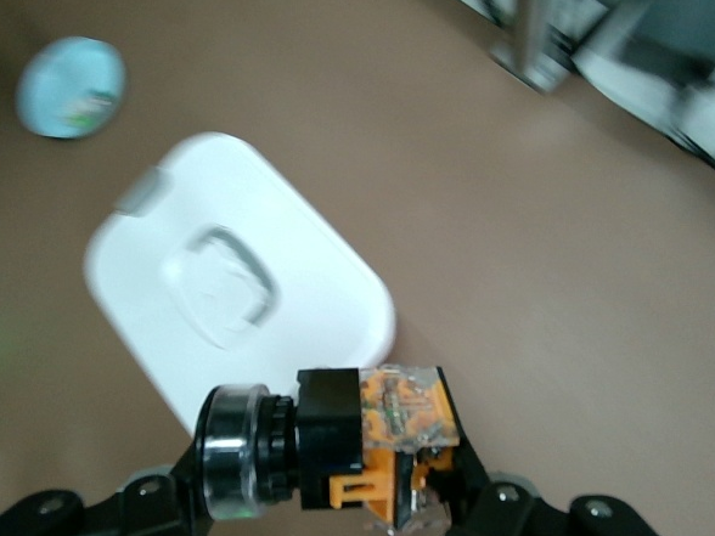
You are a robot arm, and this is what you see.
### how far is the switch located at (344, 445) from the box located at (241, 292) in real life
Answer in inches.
approximately 15.2 inches

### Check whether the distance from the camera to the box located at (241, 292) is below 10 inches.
no

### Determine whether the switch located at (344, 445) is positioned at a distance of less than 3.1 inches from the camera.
no

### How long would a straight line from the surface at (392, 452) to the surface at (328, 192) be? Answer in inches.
approximately 22.0 inches

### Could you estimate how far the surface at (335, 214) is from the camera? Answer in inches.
approximately 25.2 inches

